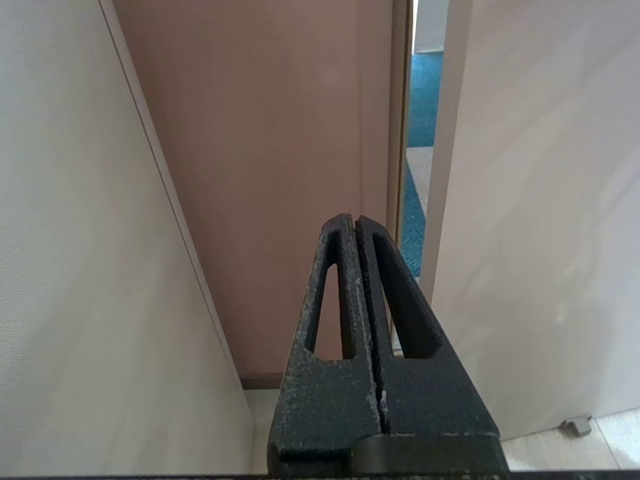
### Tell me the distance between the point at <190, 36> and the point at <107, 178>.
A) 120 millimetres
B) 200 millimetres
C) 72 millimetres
B

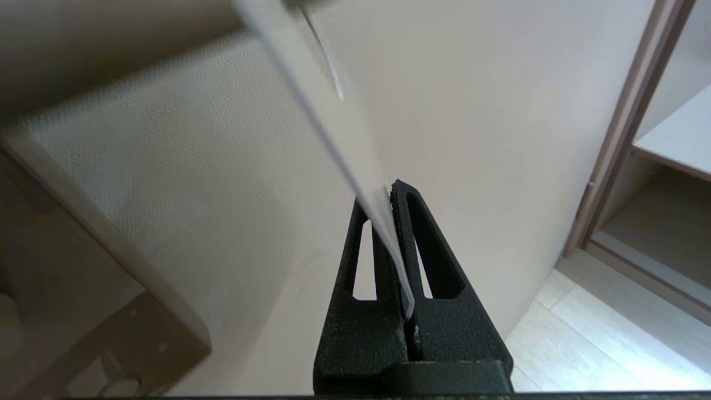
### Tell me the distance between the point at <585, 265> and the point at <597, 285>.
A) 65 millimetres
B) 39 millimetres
A

